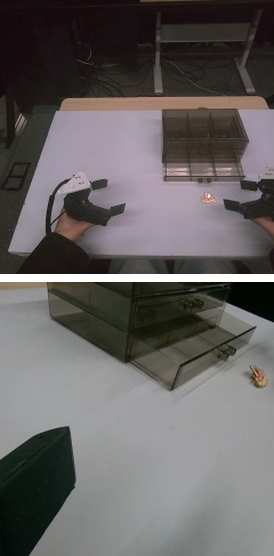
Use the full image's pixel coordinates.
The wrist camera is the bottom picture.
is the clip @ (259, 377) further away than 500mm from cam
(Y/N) N
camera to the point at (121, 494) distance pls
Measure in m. Roughly 0.163m.
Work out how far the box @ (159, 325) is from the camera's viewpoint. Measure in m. Approximately 0.291m.
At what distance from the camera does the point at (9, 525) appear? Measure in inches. Roughly 2.6in.
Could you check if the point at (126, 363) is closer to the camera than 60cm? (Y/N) Y
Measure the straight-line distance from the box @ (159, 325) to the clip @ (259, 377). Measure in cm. Close to 14.0cm.
